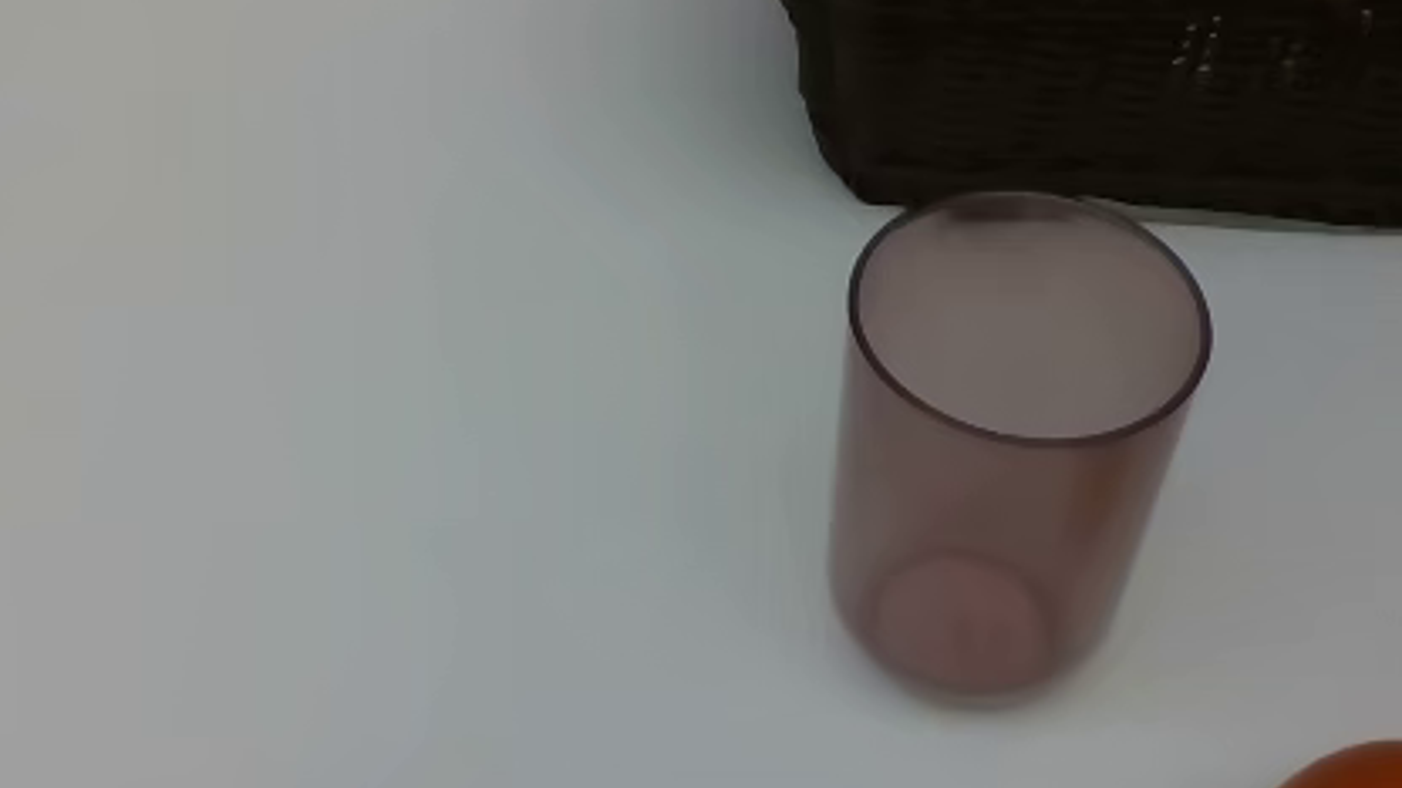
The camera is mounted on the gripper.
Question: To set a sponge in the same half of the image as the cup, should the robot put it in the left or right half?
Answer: right

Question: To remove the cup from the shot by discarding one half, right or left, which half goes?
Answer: right

